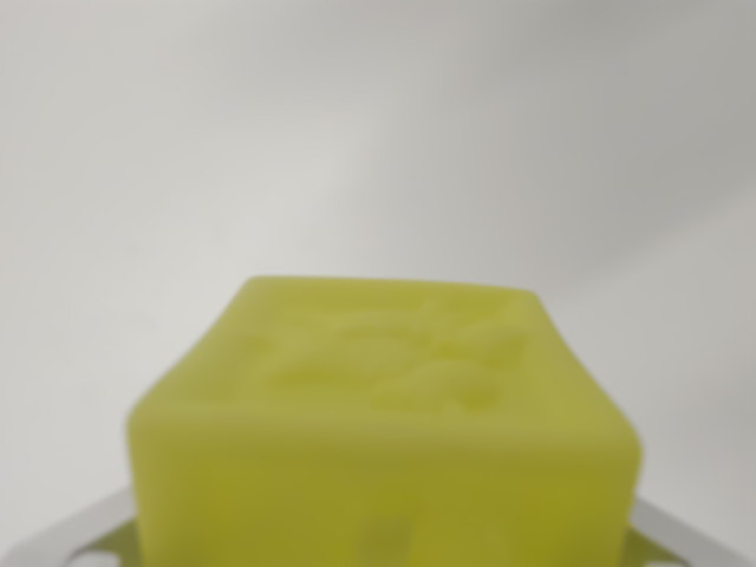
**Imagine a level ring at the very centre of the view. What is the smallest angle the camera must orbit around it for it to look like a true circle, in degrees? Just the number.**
17

